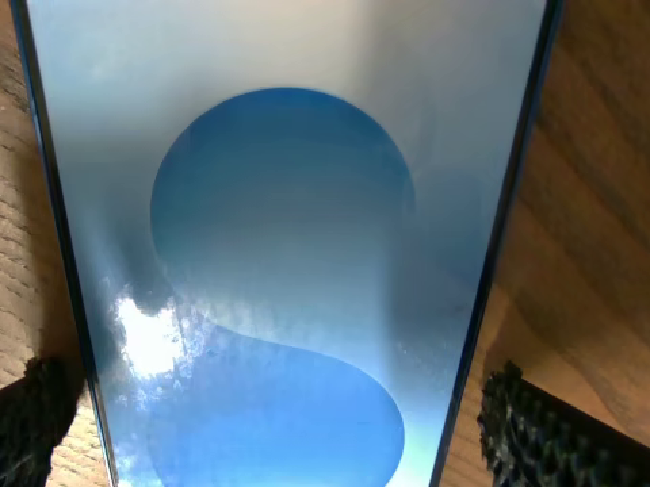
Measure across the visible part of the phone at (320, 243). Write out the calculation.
Physical size ≈ 8.3 cm
Endpoints: (61, 243), (499, 243)
Size in the image = 499 - 61 = 438 px
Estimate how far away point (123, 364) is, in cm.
9.0
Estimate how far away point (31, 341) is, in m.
0.09
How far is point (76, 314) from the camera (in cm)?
8.7
